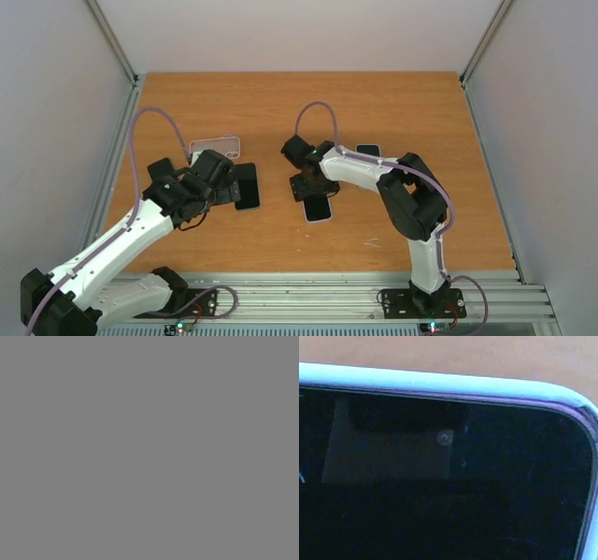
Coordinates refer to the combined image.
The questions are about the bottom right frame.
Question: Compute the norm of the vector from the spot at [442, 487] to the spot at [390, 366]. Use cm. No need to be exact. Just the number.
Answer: 3

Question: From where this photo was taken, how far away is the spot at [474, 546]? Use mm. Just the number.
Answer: 81

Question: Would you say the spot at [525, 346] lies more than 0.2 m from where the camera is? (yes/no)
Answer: No.

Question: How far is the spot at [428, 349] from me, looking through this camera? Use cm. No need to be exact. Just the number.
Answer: 9

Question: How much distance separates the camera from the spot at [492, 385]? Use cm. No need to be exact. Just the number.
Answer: 8

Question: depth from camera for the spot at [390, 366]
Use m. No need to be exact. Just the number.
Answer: 0.09

